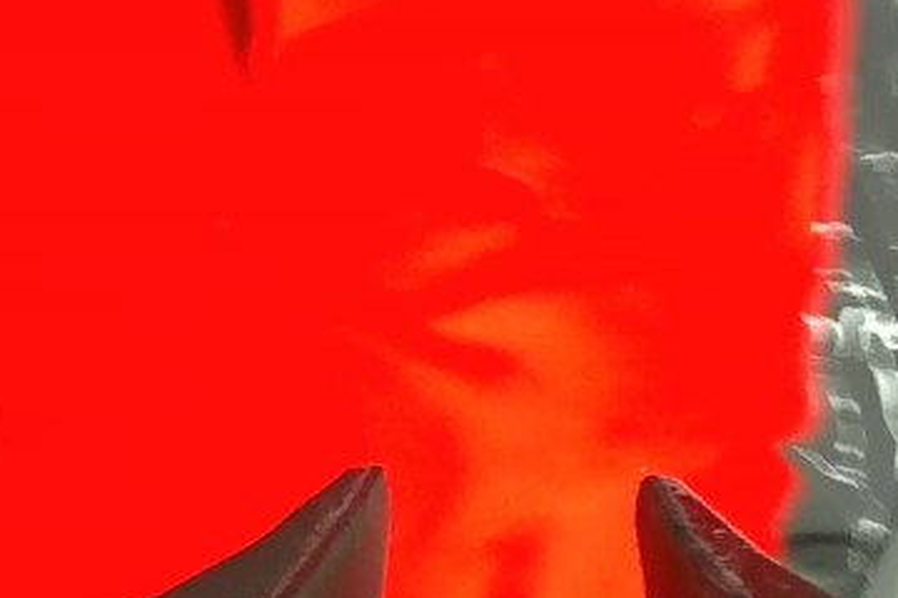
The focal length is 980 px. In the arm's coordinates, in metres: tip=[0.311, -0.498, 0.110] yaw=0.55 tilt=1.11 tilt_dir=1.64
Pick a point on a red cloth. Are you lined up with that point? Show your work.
Red cloth: at (86, 282)
Spot straight below the gripper: (236, 478)
Gap right in the image ≈ -0.034 m
Gap up in the image ≈ 0.040 m
Image right, in the arm's axes = (cos(yaw), sin(yaw)) = (cos(0.55), sin(0.55)) = (0.853, 0.523)
Image up, in the arm's axes = (-sin(yaw), cos(yaw)) = (-0.523, 0.853)
Move = gap right * image right + gap up * image up = -0.034 * (0.853, 0.523) + 0.040 * (-0.523, 0.853) = (-0.050, 0.016) m
New position = tip + move = (0.311, -0.498) + (-0.050, 0.016) = (0.261, -0.482) m
Length of the move = sqrt((-0.050)^2 + 0.016^2) = 0.052 m
Lined up (within 0.02 m)? 0.052 >= 0.02, so no
